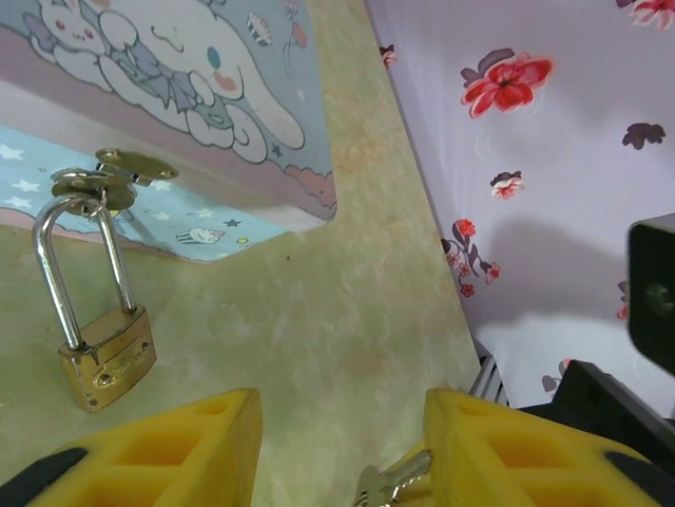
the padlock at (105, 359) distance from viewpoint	0.136 metres
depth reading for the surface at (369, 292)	0.349 metres
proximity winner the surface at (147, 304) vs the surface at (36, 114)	the surface at (36, 114)
